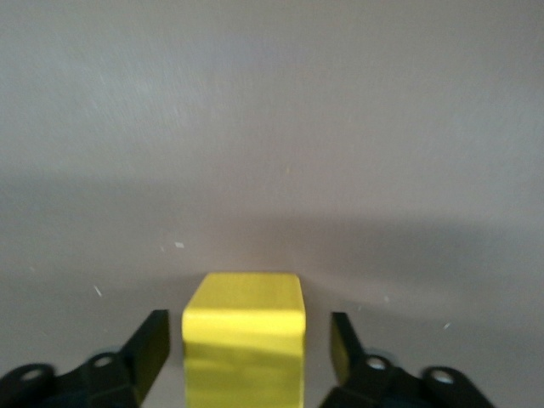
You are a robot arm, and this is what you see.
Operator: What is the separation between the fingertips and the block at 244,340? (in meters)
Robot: ~0.036 m
